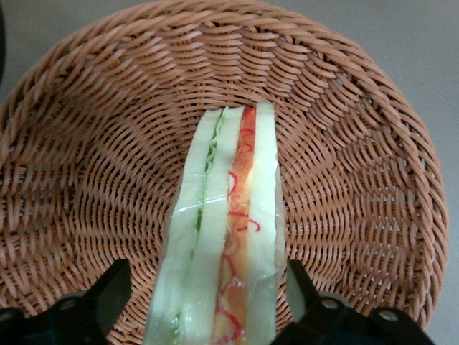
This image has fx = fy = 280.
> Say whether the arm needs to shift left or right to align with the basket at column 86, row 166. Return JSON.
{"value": "left"}
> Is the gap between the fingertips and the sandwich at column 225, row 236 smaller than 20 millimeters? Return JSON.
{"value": false}
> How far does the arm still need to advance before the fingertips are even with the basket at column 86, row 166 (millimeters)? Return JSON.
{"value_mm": 52}
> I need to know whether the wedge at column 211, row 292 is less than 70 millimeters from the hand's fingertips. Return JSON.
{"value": true}
